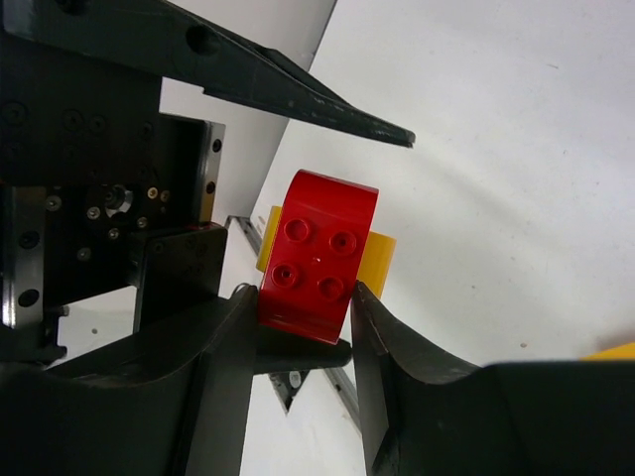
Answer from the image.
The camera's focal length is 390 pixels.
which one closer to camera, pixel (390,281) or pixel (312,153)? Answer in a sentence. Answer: That's pixel (390,281).
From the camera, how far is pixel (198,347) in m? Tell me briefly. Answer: Around 0.086 m.
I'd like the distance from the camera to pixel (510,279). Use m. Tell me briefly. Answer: 0.364 m, roughly.
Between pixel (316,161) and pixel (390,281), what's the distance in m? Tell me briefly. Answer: Best guess: 0.249 m.
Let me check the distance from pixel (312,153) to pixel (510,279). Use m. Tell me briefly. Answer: Around 0.380 m, point to point.
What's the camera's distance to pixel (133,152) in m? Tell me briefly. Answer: Close to 0.136 m.
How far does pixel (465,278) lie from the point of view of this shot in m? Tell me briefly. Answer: 0.401 m or so.
